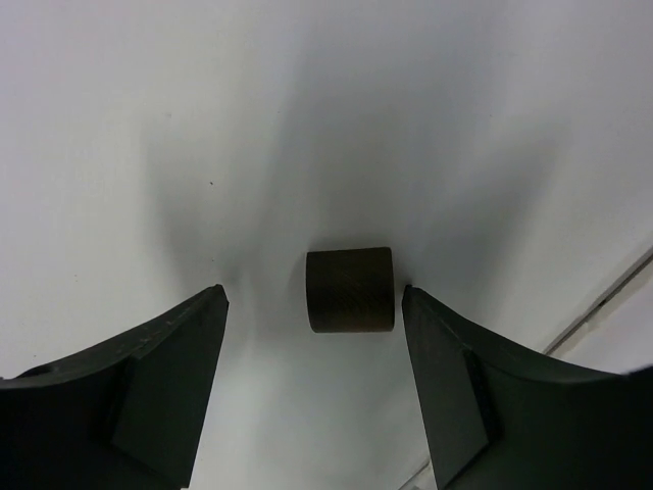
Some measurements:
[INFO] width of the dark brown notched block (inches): 1
